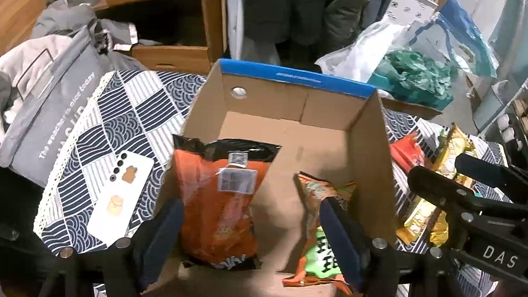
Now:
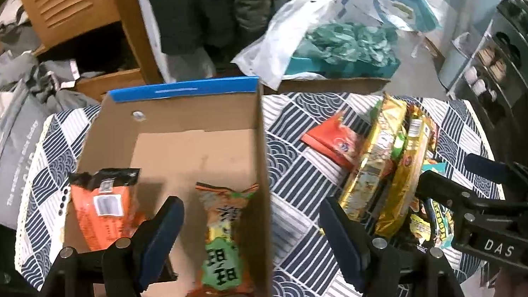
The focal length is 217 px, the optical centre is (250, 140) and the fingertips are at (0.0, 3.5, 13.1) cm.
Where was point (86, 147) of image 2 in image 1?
[192, 111]
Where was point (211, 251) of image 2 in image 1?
[323, 239]
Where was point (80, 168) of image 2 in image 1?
[186, 133]
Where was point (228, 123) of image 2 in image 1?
[329, 121]
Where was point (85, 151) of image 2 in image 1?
[190, 116]
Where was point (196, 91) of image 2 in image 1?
[318, 84]
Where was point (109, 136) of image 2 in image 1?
[211, 106]
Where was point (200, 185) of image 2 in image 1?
[303, 174]
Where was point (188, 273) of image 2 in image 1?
[275, 261]
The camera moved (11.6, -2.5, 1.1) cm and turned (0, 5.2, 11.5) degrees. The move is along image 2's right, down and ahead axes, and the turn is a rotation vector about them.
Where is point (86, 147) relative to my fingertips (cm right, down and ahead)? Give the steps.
Match in image 1: (192, 111)
Lens distortion: too large to triangulate
Depth ≈ 21.5 cm
Right of the camera ≈ -20.4 cm
Down from the camera ≈ 0.8 cm
Offset = (right, down, depth) - fingertips = (-20.4, 0.8, 21.5) - (0.0, 3.5, 13.1) = (-20.4, -2.7, 8.4) cm
Between the fingers? no
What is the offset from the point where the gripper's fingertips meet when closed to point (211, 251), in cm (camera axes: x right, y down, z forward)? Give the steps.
Match in image 1: (323, 239)
Lens distortion: too large to triangulate
Depth ≈ 19.7 cm
Right of the camera ≈ -3.9 cm
Down from the camera ≈ 11.2 cm
Offset = (right, down, depth) - fingertips = (-3.9, 11.2, 19.7) - (0.0, 3.5, 13.1) = (-3.9, 7.7, 6.6) cm
Between the fingers? no
